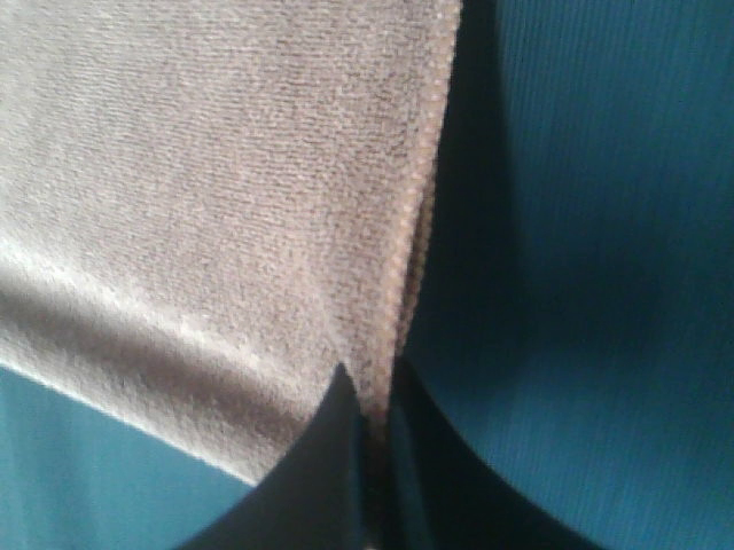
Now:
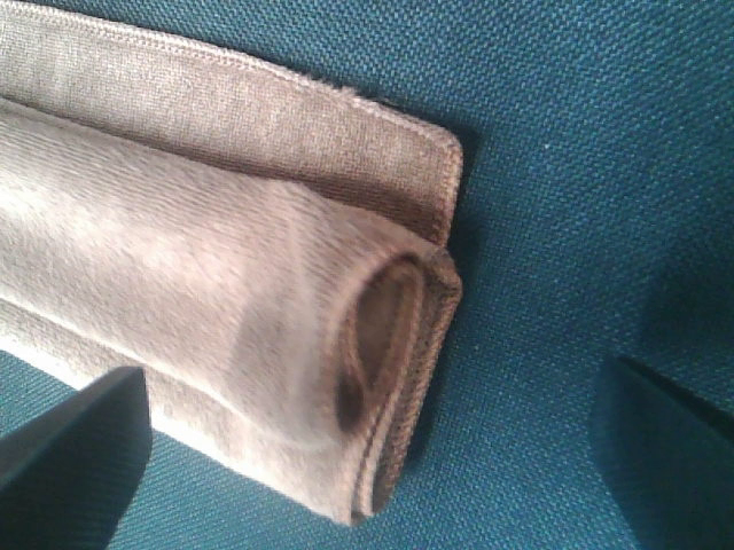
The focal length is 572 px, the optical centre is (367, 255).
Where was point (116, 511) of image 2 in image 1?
on the gripper
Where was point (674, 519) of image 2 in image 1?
on the gripper
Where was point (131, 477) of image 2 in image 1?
on the gripper
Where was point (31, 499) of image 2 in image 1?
on the gripper
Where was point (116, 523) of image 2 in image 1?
on the gripper
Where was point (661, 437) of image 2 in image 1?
on the gripper
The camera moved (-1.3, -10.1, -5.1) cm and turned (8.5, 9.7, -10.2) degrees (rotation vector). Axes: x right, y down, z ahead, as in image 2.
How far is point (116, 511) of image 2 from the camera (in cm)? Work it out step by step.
In image 1: it moves with the camera, so can't triangulate
Estimated depth ≈ 10.6 cm
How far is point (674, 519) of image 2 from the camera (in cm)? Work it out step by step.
In image 1: it moves with the camera, so can't triangulate
Estimated depth ≈ 9.4 cm
